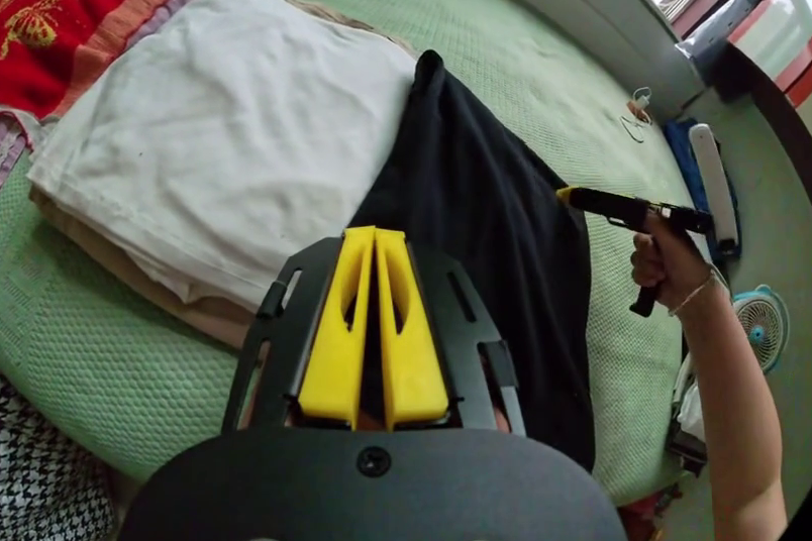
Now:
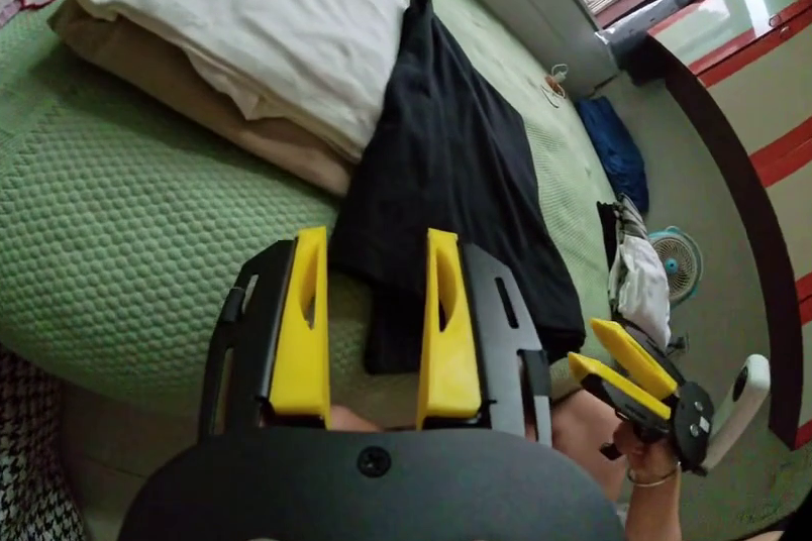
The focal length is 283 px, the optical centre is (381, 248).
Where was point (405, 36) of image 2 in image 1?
[399, 131]
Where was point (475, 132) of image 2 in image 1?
[496, 247]
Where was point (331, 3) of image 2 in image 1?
[286, 120]
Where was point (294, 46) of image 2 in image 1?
[218, 220]
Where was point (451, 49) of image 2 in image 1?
[474, 120]
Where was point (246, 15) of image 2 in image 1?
[169, 187]
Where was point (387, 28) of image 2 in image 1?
[370, 131]
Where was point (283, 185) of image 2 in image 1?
[231, 357]
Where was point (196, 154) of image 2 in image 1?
[157, 327]
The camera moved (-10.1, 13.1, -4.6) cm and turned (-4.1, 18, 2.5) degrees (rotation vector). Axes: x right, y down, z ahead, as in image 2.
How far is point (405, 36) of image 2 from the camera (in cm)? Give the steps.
Same point in image 1: (399, 131)
Lens distortion: too large to triangulate
Depth ~ 29.9 cm
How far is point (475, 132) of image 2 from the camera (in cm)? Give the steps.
Same point in image 1: (496, 247)
Lens distortion: too large to triangulate
Depth ~ 35.4 cm
